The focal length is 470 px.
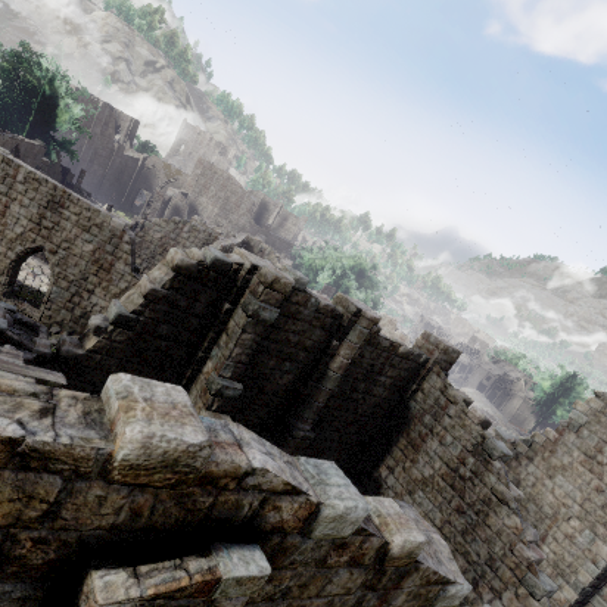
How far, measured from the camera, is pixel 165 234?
3084cm

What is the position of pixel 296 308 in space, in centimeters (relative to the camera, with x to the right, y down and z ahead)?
(-20, 24, 1504)

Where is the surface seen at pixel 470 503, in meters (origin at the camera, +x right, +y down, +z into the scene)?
(5.82, 6.98, 15.73)

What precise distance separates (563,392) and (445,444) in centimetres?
7174

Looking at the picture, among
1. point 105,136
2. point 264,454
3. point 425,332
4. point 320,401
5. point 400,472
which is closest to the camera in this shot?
point 264,454

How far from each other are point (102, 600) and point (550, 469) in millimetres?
20290

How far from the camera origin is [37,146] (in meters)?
42.6

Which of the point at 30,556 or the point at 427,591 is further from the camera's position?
the point at 427,591

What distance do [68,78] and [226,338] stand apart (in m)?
43.4

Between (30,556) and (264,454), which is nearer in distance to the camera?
(30,556)

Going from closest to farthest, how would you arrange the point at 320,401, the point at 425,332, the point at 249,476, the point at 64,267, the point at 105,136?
1. the point at 249,476
2. the point at 320,401
3. the point at 425,332
4. the point at 64,267
5. the point at 105,136

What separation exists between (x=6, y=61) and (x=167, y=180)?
38.6 m

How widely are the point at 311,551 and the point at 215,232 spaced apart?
47.7 m

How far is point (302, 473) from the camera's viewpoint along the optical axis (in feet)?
15.0

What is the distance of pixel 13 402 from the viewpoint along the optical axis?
2.89 m

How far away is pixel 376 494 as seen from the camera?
61.4 ft

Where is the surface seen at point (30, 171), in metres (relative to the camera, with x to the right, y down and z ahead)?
(-11.65, -5.49, 20.82)

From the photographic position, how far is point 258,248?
134 feet

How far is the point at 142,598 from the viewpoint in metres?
3.10

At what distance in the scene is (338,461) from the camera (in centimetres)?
1926

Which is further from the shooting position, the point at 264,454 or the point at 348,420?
the point at 348,420

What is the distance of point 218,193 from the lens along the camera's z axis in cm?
8036

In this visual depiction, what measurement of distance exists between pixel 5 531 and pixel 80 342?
1068 cm
